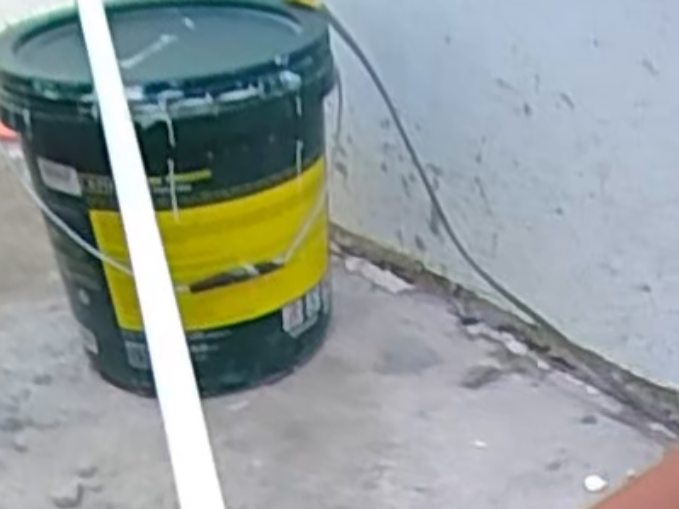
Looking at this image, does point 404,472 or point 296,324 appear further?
point 296,324

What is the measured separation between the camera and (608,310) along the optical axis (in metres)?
0.986

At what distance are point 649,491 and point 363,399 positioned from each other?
2.205 feet

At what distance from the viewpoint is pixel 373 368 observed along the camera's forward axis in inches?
43.43

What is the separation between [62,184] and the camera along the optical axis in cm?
100.1

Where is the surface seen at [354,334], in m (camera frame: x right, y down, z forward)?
(0.016, 0.085, 1.149)

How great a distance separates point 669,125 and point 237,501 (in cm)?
48.2

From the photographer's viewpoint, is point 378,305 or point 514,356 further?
point 378,305

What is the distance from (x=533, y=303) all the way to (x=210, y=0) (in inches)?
17.96

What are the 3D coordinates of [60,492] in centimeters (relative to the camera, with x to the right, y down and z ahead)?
(-24.1, 20.8, 95.9)

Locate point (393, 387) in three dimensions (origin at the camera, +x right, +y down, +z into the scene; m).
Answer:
(0.054, 0.131, 1.062)

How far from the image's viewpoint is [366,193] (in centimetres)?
126.2

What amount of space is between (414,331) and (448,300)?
2.54 inches

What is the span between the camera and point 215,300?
101.6cm

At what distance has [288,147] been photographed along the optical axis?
3.285 feet

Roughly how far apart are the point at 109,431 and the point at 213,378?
10.7 cm

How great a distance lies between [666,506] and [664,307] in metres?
0.584

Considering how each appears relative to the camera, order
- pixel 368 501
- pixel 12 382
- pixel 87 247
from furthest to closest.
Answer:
1. pixel 12 382
2. pixel 87 247
3. pixel 368 501

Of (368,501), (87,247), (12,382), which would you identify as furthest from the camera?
(12,382)

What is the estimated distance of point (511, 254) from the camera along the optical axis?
42.05 inches

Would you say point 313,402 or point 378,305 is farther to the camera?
point 378,305

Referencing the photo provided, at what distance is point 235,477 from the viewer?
3.133 feet

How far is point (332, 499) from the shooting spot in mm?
917
